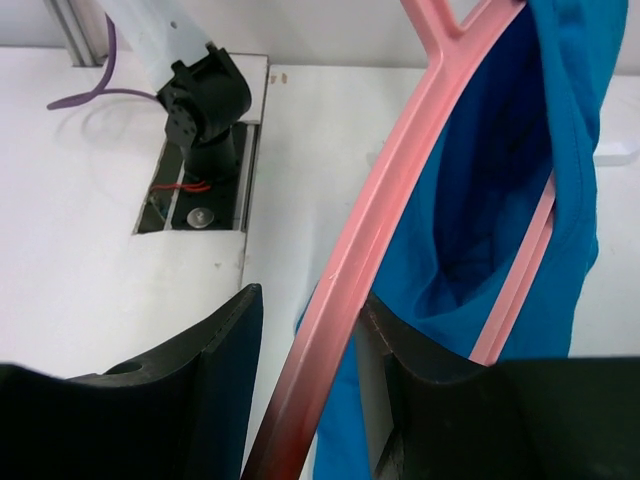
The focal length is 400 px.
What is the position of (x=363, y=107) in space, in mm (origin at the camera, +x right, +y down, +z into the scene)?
(65, -210, 613)

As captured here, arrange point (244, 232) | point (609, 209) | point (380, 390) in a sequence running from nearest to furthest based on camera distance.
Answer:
point (380, 390) → point (244, 232) → point (609, 209)

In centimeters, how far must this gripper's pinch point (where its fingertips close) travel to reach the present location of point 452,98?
9.3

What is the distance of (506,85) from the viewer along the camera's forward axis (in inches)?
9.25

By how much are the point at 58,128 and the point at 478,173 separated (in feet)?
1.883

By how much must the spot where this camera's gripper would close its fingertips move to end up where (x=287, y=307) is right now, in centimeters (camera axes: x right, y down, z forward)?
(-2.9, 4.6, 24.8)

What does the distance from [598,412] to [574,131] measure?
0.664ft

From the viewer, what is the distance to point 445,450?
49 mm

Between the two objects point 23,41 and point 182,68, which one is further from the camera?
point 23,41

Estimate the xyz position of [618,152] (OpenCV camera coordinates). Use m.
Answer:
(0.406, -0.124, 0.534)

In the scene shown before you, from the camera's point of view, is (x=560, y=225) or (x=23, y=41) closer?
(x=560, y=225)

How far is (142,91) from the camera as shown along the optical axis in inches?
23.95

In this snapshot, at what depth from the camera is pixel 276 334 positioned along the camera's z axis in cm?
37.9

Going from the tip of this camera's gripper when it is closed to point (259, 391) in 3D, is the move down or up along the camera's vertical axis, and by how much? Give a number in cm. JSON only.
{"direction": "down", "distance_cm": 11.1}

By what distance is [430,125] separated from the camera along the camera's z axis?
144mm

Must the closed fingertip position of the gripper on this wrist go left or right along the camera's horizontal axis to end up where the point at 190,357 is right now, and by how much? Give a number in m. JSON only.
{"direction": "left", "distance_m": 0.022}

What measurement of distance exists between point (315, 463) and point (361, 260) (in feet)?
0.784

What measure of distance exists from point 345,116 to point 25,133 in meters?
0.459

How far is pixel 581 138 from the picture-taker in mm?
194

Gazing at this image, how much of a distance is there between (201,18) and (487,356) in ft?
2.223

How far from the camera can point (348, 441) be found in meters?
0.305

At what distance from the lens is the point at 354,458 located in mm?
298

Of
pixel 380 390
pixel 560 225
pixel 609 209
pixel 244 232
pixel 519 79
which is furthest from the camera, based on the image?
pixel 609 209

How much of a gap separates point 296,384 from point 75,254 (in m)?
0.412

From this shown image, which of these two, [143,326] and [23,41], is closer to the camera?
[143,326]

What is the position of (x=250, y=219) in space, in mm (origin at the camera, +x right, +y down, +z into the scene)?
(-84, -28, 467)

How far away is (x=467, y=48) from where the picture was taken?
6.14 inches
